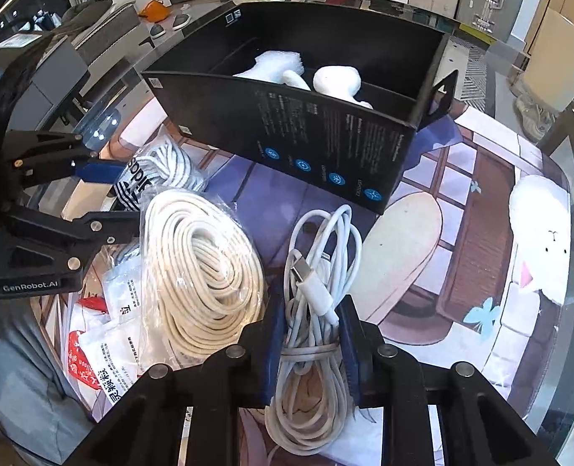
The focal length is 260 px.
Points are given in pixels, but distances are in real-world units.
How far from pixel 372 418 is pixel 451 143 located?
19.5 cm

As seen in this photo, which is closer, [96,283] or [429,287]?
[429,287]

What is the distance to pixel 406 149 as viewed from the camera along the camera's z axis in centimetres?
9.0

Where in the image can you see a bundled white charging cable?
[319,285]

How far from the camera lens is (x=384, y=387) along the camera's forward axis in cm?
6.3

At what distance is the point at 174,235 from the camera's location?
0.12 meters

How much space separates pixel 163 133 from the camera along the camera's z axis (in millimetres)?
169

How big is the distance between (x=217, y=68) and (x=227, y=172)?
0.10 metres

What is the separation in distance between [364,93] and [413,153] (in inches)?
2.75

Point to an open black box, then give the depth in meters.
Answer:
[319,151], 0.124 meters

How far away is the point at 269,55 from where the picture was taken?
0.19m

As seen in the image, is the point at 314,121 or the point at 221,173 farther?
the point at 221,173

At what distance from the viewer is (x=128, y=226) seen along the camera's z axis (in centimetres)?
13.0

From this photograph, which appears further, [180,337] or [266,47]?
[266,47]

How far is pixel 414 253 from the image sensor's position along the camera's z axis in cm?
13.5

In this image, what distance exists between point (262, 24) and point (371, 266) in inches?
8.78

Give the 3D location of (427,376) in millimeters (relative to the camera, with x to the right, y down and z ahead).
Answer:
(45, 47, 64)

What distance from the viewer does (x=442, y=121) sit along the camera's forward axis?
6.57 inches

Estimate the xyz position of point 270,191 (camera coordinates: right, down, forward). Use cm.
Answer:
(-1.1, -2.7, 16.4)
